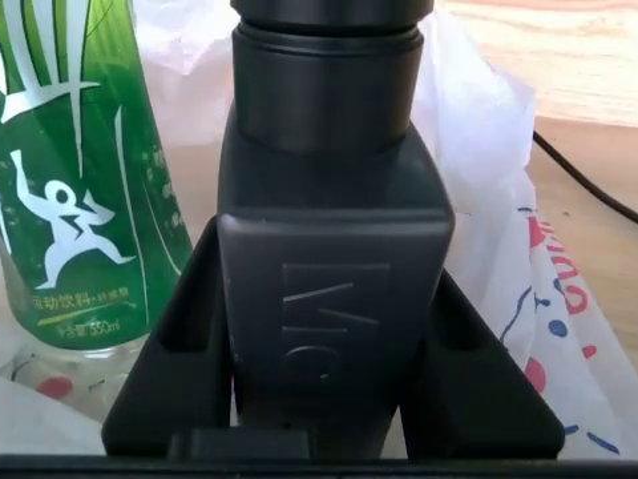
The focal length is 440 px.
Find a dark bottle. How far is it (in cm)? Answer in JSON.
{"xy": [338, 218], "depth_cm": 6.2}
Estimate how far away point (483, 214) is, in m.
0.202
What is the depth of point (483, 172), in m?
0.197
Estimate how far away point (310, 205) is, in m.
0.063
